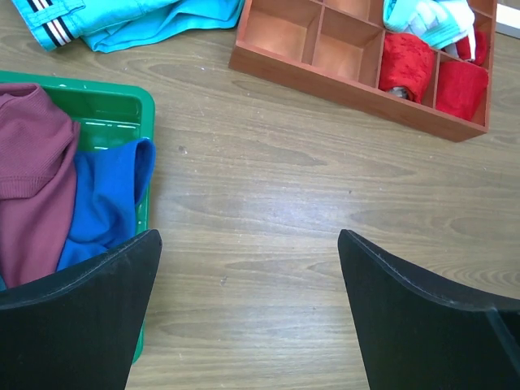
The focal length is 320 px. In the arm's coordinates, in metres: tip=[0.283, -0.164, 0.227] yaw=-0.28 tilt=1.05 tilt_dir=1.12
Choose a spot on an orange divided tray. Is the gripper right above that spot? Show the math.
Orange divided tray: pixel (341, 91)
Spot straight below the gripper: (200, 243)
Offset right in the picture ~ 0.160 m
Offset up in the picture ~ 0.182 m
Picture right, in the arm's axes = (cos(yaw), sin(yaw)) = (cos(-0.28), sin(-0.28)) = (0.961, -0.276)
Picture up, in the arm's axes = (-sin(yaw), cos(yaw)) = (0.276, 0.961)
Move = offset right * picture right + offset up * picture up = 0.160 * (0.961, -0.276) + 0.182 * (0.276, 0.961) = (0.204, 0.131) m
Target = tip + move = (0.283, -0.164) + (0.204, 0.131) = (0.487, -0.033) m
Distance to move = sqrt(0.204**2 + 0.131**2) = 0.242 m
Lined up (within 0.02 m)? 0.242 >= 0.02, so no
